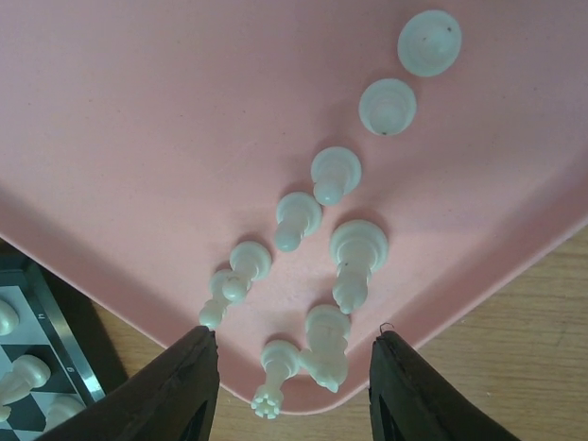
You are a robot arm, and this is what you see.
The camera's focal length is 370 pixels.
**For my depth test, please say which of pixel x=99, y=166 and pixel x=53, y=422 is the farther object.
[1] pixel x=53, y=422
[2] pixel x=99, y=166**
[1] pixel x=53, y=422

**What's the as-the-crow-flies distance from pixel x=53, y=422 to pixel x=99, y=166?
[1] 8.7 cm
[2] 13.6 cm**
[2] 13.6 cm

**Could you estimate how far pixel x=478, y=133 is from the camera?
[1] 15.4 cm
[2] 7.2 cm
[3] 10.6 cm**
[3] 10.6 cm

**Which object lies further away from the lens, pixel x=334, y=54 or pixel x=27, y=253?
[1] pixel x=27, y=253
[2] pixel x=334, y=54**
[1] pixel x=27, y=253

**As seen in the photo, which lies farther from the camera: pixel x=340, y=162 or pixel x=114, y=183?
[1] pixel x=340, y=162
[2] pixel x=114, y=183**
[2] pixel x=114, y=183

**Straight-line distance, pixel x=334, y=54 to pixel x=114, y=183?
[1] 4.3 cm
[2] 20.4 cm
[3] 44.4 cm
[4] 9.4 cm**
[4] 9.4 cm

